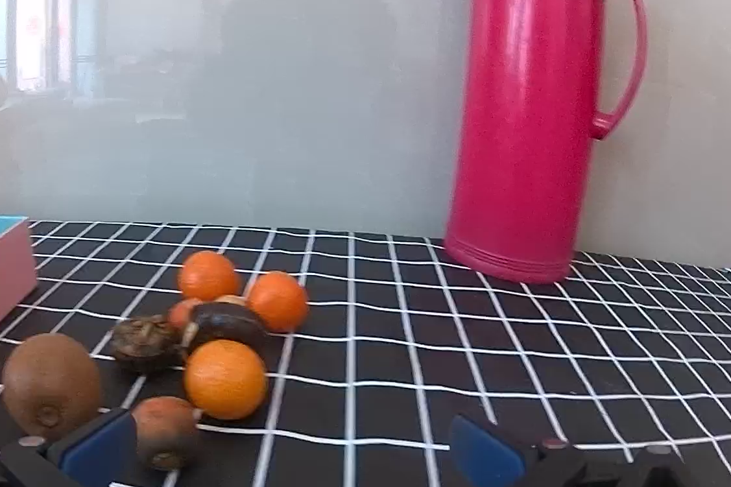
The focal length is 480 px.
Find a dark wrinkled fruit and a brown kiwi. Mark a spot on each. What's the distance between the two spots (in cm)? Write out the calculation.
Dark wrinkled fruit: at (146, 344), depth ~ 26.1 cm
Brown kiwi: at (51, 382), depth ~ 19.2 cm
Difference across the image ~ 2.8 cm
Depth difference = 26.1 - 19.2 = 6.9 cm
Total distance = sqrt(difference across the image**2 + depth difference**2) = sqrt(2.8**2 + 6.9**2) = 7.4 cm
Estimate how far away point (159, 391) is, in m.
0.254
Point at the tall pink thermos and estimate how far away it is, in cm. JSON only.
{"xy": [534, 86], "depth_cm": 34.4}
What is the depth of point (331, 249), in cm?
44.9
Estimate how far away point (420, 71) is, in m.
0.451
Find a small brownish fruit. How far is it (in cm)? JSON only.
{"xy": [166, 431], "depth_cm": 19.3}
